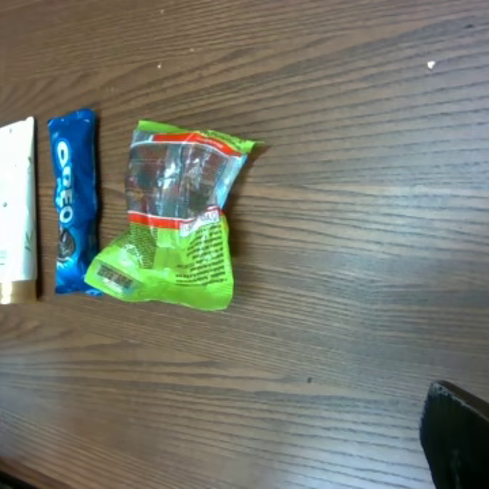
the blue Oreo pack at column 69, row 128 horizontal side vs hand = left
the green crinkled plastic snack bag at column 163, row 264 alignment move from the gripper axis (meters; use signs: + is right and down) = [-0.04, 0.10]
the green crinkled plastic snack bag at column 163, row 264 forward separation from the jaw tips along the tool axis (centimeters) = 27
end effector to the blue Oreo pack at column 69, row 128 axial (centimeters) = 39
